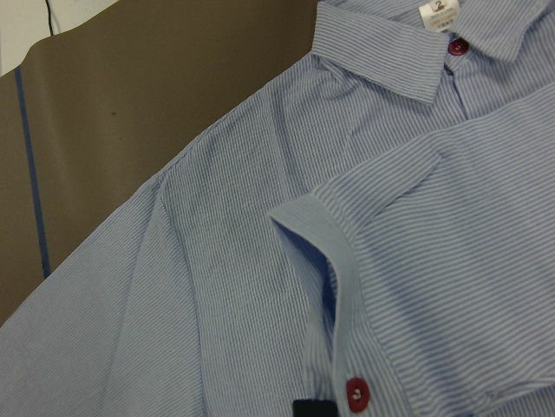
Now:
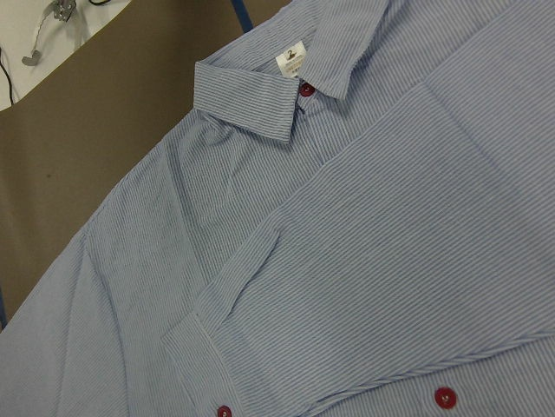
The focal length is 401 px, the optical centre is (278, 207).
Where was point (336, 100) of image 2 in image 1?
[493, 63]
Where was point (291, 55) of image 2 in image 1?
[440, 6]
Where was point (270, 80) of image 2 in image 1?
[410, 32]
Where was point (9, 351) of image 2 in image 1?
[54, 302]
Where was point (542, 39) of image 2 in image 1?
out of view
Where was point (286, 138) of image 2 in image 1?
[429, 99]
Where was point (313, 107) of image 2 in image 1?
[464, 68]
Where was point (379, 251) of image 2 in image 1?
[533, 237]
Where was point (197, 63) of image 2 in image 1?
[321, 3]
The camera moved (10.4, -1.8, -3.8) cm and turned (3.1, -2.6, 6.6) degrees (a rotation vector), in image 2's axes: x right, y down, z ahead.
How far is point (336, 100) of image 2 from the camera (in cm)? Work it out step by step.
In image 1: (493, 63)
Lens distortion: small
With the camera's turn undone = (493, 63) rotated by (-3.1, 2.6, -6.6) degrees = (495, 59)
Disparity in x = 495 − 336 = 159 px
Pixels from centre = 495 − 278 = 217 px
Depth = (focal length × move right − pixels from centre × move ahead) / disparity = (401 × 10.4 − 217 × (-3.8)) / 159 = (4170.4 − (-824.6)) / 159 = 4995 / 159 = 31.4 cm
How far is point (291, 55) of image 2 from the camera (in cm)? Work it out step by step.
In image 1: (440, 6)
Lens distortion: small
With the camera's turn undone = (440, 6) rotated by (-3.1, 2.6, -6.6) degrees = (434, 11)
Disparity in x = 434 − 291 = 143 px
Pixels from centre = 434 − 278 = 156 px
Depth = (focal length × move right − pixels from centre × move ahead) / disparity = (401 × 10.4 − 156 × (-3.8)) / 143 = (4170.4 − (-592.8)) / 143 = 4763.2 / 143 = 33.3 cm
